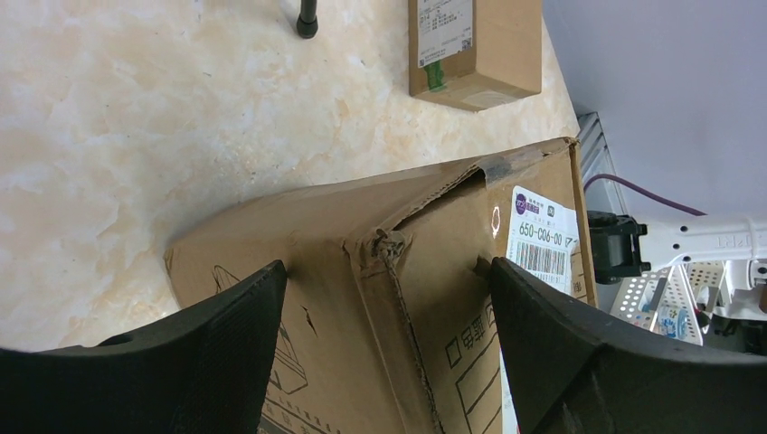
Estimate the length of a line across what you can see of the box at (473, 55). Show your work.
Real size ≈ 14.6 cm
Edge pixels: (410, 55), (541, 55)
Size in the image = 541 − 410 = 131 px
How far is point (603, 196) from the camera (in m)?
0.76
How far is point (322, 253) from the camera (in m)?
0.13
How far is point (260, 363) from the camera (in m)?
0.12
